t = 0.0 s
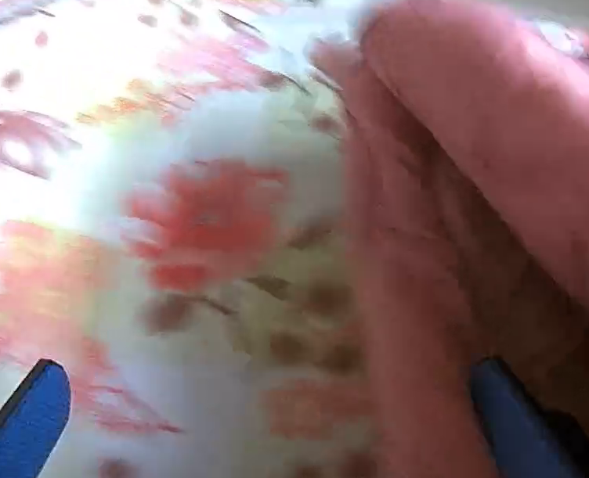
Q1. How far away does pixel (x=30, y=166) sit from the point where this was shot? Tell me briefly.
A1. The camera is 8.5 inches from pixel (x=30, y=166).

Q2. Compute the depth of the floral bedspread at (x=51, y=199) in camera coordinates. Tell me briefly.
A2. I'd estimate 8.3 inches.

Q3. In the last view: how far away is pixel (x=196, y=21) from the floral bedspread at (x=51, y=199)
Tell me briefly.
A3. Straight line: 6.6 inches.

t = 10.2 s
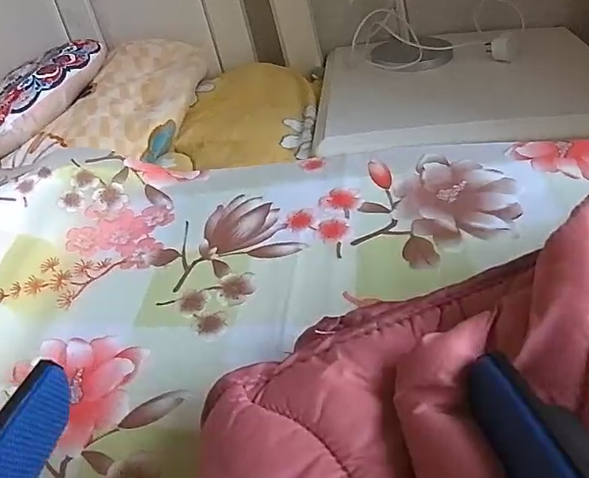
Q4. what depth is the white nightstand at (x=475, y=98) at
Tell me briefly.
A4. Close to 26.2 inches.

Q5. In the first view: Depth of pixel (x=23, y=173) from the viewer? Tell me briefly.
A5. Pixel (x=23, y=173) sits about 8.3 inches away.

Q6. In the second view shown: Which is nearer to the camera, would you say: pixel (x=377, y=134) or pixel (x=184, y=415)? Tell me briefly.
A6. Pixel (x=184, y=415), by the look of it.

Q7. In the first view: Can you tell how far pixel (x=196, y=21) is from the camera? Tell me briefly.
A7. 12.0 inches, roughly.

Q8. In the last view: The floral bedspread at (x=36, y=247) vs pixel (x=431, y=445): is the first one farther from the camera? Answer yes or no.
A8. yes

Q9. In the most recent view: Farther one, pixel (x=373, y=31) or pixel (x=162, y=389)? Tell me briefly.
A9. I'd go with pixel (x=373, y=31).

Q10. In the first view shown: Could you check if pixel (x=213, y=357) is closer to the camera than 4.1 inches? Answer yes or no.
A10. no

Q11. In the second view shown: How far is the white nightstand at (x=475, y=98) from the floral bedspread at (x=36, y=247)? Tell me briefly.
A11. approx 24.3 inches

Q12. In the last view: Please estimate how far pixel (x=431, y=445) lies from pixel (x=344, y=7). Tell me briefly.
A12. Roughly 36.9 inches in a straight line.

